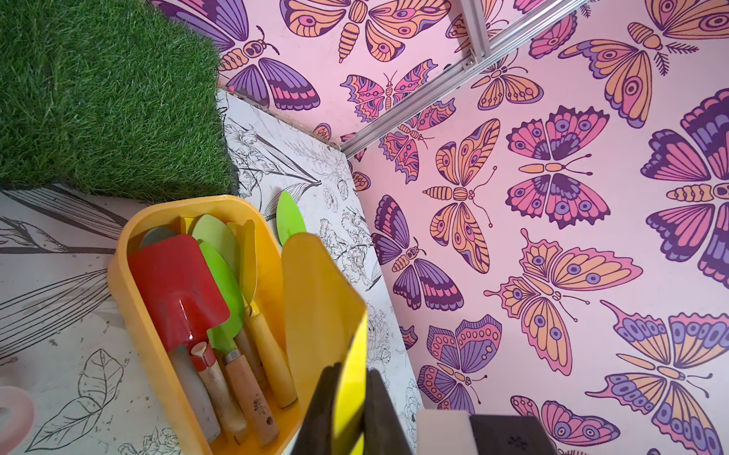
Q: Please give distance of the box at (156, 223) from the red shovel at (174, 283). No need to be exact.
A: about 6 centimeters
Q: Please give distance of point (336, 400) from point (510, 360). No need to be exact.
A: about 64 centimeters
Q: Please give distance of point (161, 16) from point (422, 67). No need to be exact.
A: about 50 centimeters
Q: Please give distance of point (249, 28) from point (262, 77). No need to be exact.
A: about 9 centimeters
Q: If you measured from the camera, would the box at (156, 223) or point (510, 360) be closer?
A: the box at (156, 223)
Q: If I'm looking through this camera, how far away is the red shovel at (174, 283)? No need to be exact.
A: about 24 centimeters
